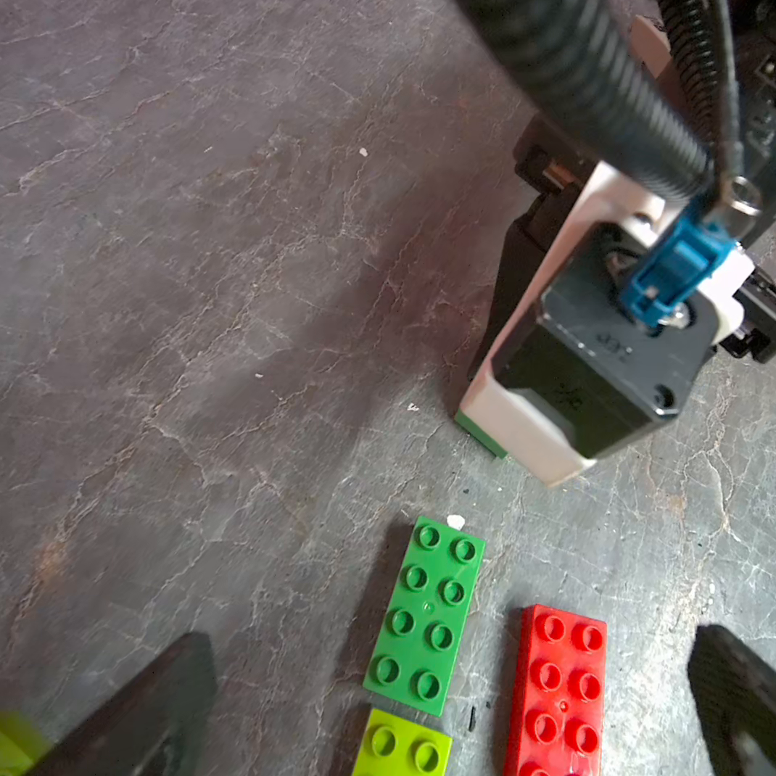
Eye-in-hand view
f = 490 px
- Left/right offset of the dark green oblong lego brick @ (436, 581) with respect to the end effector, in cm?
= left by 0.7
- So how far away from us is the dark green oblong lego brick @ (436, 581) in this picture, in cm? Just the number.
= 20.2
